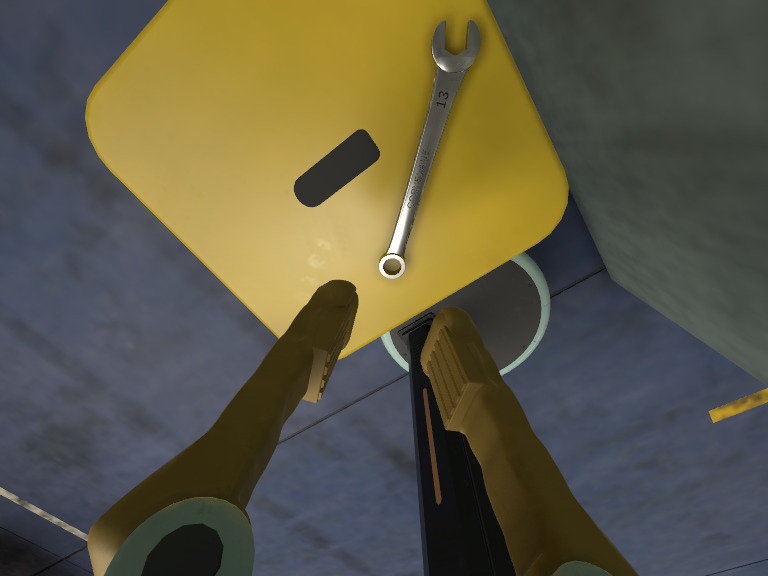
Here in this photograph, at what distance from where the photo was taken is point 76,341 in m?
1.108

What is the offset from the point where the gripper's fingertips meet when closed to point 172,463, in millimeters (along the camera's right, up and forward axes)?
(-40, -15, -77)

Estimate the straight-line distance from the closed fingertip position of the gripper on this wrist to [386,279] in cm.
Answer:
14.4

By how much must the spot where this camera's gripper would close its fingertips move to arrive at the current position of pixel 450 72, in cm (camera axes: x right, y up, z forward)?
(3.9, 15.1, 7.4)

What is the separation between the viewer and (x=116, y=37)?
745 millimetres

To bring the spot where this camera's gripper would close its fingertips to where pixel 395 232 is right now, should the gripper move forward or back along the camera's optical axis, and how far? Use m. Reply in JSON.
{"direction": "forward", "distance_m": 0.118}

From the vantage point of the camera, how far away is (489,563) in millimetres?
364

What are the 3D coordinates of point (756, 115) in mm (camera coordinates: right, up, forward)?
(364, 169, 325)

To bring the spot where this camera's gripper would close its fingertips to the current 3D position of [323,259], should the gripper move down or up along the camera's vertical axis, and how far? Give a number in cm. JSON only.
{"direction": "up", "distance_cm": 3.9}

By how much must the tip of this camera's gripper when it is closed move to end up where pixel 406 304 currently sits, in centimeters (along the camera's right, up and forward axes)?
(1.7, 0.1, 15.2)

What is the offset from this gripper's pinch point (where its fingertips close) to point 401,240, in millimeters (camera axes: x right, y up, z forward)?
(11, 52, 120)

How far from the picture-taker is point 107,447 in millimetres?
1330

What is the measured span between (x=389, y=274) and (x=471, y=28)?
0.166 meters

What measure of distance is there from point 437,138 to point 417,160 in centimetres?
1.9

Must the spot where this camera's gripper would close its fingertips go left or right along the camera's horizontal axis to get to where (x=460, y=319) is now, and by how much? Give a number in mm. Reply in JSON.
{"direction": "right", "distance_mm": 26}

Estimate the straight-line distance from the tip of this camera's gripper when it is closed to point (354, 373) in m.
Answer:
1.052

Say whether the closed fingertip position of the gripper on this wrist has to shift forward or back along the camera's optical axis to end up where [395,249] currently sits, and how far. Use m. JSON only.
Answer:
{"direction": "forward", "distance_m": 0.123}

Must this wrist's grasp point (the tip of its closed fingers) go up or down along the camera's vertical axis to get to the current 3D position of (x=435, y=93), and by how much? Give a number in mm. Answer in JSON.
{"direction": "up", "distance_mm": 141}

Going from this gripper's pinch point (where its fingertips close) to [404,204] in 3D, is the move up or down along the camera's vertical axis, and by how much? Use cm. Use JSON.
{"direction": "up", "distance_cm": 7.7}
